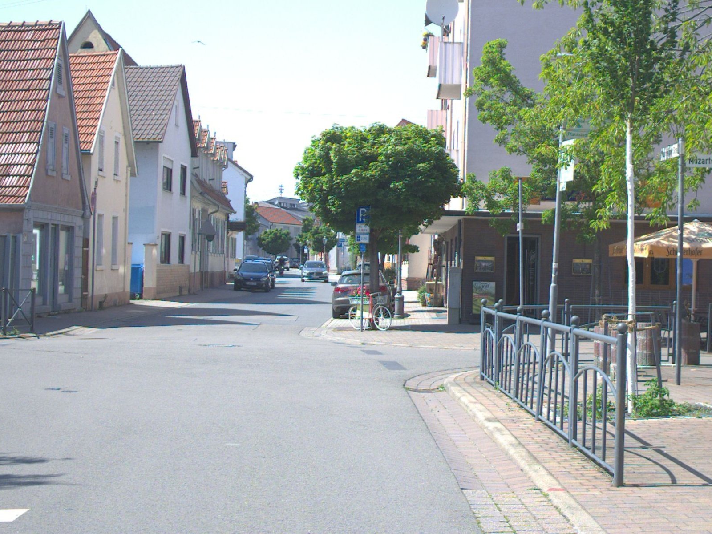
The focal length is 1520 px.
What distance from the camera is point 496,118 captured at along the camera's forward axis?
33222mm

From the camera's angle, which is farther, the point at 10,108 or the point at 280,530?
the point at 10,108

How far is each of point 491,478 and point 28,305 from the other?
27.2 metres

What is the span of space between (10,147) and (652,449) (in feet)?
94.2

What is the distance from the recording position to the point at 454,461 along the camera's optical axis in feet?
37.6

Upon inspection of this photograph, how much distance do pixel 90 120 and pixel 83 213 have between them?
254cm

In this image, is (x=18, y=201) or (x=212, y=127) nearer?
(x=18, y=201)

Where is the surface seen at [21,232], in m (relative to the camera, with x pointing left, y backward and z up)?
(7.74, -35.39, 0.81)

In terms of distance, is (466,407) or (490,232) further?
(490,232)

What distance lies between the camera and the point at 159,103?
58.3 metres

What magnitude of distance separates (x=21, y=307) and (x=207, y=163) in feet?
111

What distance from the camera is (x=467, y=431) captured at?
554 inches

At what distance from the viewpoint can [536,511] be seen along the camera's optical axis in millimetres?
9173

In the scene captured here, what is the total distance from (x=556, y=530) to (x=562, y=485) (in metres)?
1.67

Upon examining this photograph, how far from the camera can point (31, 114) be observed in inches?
1512

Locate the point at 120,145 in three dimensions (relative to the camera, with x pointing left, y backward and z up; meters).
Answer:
(7.14, -46.37, 3.66)

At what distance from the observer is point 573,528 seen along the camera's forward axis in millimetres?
8480

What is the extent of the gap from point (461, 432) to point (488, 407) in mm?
1559

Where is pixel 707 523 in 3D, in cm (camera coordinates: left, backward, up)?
(-195, -841, -141)

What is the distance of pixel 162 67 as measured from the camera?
61.0 meters

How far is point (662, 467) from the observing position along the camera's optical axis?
10.7 meters

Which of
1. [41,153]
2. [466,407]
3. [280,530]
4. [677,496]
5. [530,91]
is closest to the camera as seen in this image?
[280,530]

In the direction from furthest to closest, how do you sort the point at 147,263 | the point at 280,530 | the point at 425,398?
the point at 147,263
the point at 425,398
the point at 280,530
